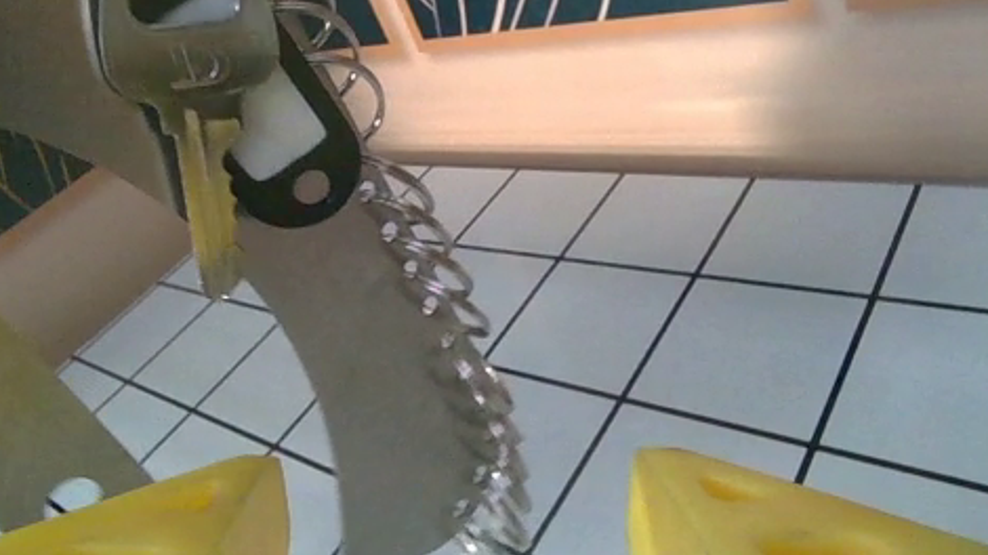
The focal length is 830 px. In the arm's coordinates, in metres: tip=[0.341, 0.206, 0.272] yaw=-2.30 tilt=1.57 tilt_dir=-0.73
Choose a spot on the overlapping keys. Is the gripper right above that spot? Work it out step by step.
Overlapping keys: pixel (211, 110)
Going straight down, the gripper lands: below the picture
Error right in the picture ≈ -0.023 m
Error up in the picture ≈ 0.049 m
Picture right, in the arm's axes = (cos(yaw), sin(yaw)) = (cos(-2.30), sin(-2.30)) = (-0.666, -0.746)
Picture up, in the arm's axes = (-sin(yaw), cos(yaw)) = (0.746, -0.666)
Move = error right × picture right + error up × picture up = -0.023 × (-0.666, -0.746) + 0.049 × (0.746, -0.666) = (0.052, -0.015) m
Goal = tip + move = (0.341, 0.206) + (0.052, -0.015) = (0.393, 0.191) m
Length of the move = √(0.052² + (-0.015)²) = 0.054 m
Lined up (within 0.02 m)? 0.054 ≥ 0.02, so no
